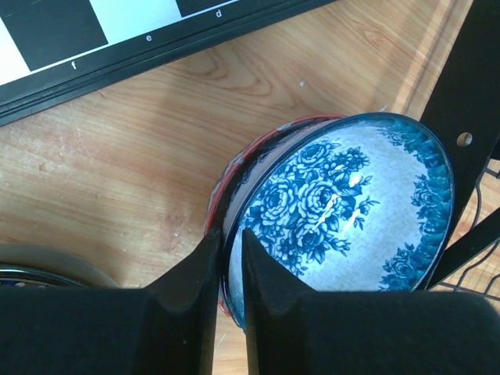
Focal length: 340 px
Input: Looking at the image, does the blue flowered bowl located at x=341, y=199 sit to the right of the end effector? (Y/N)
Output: Y
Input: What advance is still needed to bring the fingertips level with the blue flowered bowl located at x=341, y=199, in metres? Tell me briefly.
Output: Around 0.027 m forward.
